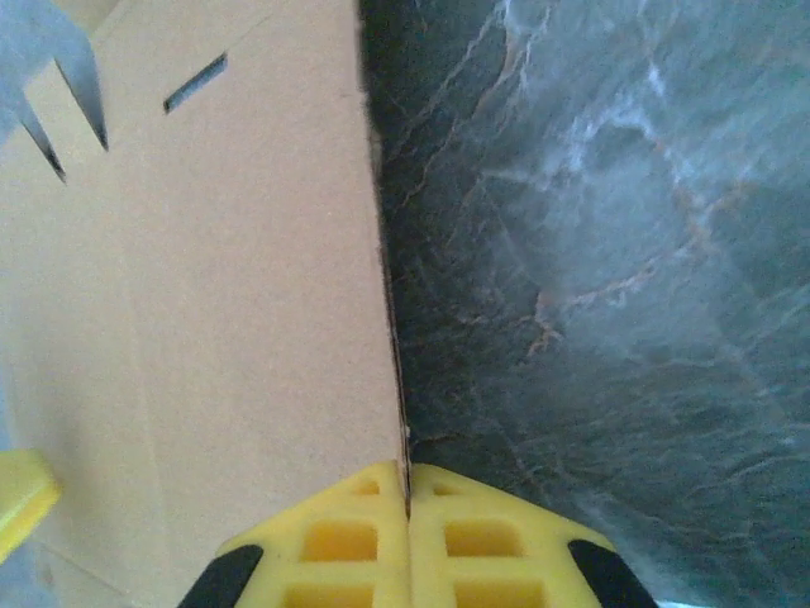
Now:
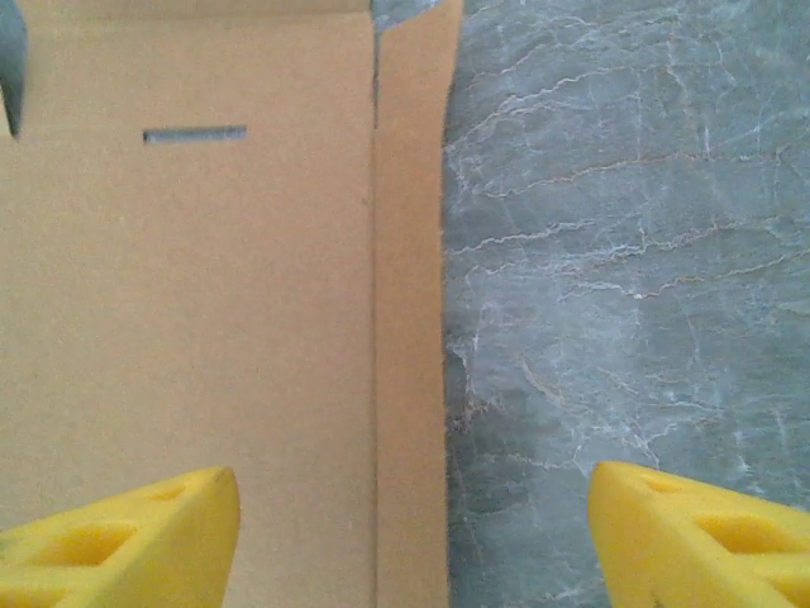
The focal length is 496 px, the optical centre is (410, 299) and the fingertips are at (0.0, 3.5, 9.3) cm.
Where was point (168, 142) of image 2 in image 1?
[180, 103]
